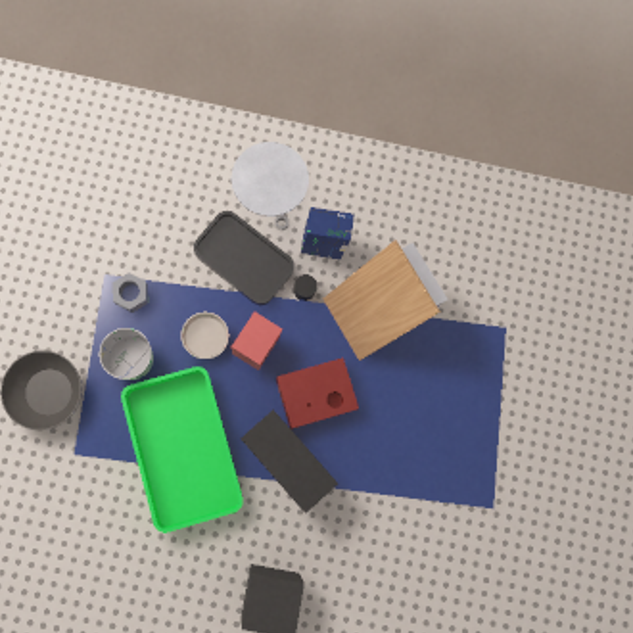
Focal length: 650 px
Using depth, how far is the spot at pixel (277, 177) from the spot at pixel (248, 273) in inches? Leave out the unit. 5.1
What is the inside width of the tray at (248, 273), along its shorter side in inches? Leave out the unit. 2.4
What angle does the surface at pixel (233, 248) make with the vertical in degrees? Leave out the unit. 90
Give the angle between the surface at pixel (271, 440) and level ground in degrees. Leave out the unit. 0
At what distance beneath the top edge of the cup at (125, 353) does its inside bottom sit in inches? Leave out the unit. 1.5
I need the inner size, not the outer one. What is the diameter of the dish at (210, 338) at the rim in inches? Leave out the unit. 2.1
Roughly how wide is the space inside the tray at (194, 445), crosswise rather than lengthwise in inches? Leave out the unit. 3.7
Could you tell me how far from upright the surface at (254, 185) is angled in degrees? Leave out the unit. 90
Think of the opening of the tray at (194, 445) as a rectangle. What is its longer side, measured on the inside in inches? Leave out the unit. 6.3
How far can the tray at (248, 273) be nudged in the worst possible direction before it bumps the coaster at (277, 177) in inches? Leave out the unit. 0.7
